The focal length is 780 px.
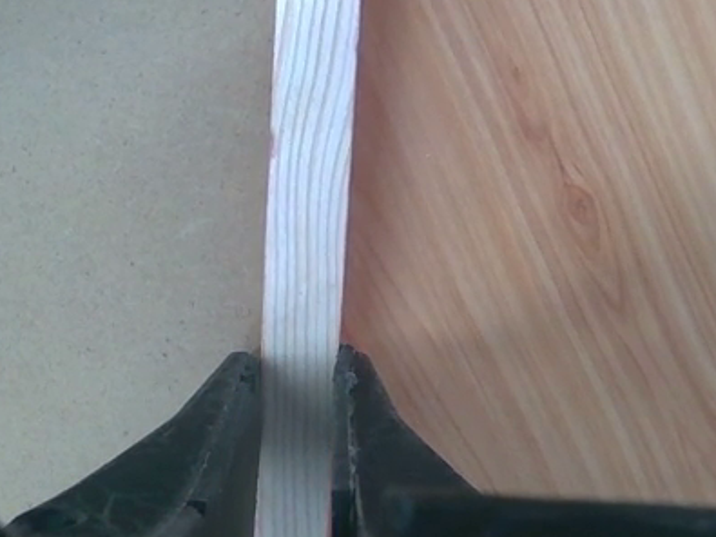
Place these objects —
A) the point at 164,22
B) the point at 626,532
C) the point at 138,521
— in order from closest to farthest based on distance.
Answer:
the point at 626,532
the point at 138,521
the point at 164,22

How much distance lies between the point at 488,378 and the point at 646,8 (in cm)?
7.8

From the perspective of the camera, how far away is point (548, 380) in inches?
6.35

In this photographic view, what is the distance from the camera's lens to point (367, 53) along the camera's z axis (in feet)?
0.497

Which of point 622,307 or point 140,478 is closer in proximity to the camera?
point 140,478

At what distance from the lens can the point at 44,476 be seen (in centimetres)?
16.6

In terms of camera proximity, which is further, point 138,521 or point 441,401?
point 441,401

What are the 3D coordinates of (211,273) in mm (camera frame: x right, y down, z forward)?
(-30, 1, 158)

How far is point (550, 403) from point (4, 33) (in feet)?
0.437

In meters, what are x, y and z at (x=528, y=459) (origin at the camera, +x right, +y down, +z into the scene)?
(0.035, 0.040, 0.164)

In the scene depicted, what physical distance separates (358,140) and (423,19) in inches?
1.03

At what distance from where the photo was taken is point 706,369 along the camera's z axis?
161 millimetres

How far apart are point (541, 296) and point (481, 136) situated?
0.034m

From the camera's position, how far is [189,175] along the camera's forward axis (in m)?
0.155

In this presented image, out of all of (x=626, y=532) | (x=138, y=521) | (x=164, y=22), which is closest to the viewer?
(x=626, y=532)

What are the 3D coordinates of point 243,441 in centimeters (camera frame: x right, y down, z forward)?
(-1.7, 2.6, 11.4)

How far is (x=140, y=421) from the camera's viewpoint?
0.163 metres

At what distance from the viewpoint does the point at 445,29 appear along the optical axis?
0.151 m

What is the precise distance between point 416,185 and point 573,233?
1.29 inches

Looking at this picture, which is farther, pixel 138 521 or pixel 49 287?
pixel 49 287

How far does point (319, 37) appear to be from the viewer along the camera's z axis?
0.441 ft

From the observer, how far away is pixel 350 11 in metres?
0.134
